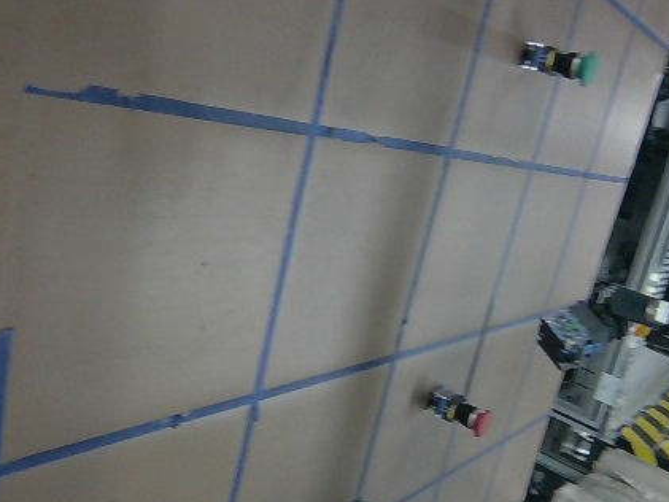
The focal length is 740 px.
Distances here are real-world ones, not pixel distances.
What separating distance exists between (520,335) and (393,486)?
1.164 feet

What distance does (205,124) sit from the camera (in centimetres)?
50.5

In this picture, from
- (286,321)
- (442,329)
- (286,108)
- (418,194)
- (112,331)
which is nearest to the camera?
(112,331)

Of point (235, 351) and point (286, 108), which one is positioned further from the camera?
point (235, 351)

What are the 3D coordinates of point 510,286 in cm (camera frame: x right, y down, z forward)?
(25.6, 5.2, 107.0)

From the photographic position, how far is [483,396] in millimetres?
1138

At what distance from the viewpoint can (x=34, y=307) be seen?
44.3 centimetres

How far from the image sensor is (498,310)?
1061 mm

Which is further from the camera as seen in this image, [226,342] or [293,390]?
[293,390]

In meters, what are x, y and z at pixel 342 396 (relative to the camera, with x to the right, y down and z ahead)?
(0.009, 0.157, 0.786)

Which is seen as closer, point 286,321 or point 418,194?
point 286,321

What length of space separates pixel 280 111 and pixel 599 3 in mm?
608

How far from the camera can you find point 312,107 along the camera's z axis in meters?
0.588

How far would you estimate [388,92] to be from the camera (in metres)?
0.664

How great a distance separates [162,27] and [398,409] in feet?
1.927

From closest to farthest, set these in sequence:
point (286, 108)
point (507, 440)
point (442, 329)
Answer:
point (286, 108) → point (442, 329) → point (507, 440)

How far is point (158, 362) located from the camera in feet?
1.779

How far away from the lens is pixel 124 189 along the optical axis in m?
0.469

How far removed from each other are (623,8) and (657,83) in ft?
0.980

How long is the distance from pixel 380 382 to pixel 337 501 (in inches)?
6.03

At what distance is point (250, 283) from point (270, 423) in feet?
0.549

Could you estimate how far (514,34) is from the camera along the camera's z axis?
816mm

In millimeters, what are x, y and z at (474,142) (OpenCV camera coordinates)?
(155, -120, 824)
